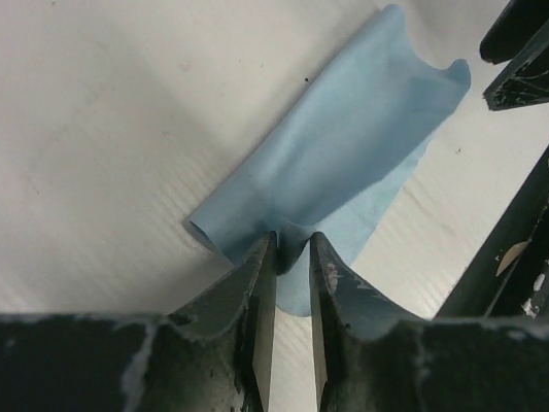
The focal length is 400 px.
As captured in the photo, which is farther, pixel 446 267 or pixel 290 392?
pixel 446 267

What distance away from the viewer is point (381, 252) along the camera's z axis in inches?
6.87

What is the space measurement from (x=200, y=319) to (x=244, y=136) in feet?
0.31

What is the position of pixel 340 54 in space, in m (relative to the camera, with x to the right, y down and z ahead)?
(0.030, -0.068, 0.176)

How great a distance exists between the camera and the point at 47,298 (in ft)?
0.41

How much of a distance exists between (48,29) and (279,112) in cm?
8.4

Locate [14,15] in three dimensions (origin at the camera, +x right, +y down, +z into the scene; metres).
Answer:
(-0.082, -0.060, 0.128)

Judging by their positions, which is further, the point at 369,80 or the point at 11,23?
the point at 369,80

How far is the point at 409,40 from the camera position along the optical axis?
19.5 cm

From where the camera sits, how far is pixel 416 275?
0.595 ft

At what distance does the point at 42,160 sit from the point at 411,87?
0.16 metres

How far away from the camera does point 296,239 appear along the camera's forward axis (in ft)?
0.51

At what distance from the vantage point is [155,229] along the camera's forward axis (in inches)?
5.44

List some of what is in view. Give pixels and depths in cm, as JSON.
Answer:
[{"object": "cloth", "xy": [343, 148], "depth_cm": 17.1}]

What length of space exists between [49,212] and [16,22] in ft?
0.20

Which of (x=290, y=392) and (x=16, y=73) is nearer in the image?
(x=16, y=73)

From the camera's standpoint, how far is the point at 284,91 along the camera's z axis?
0.539 feet

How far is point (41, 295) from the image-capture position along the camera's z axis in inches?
4.86
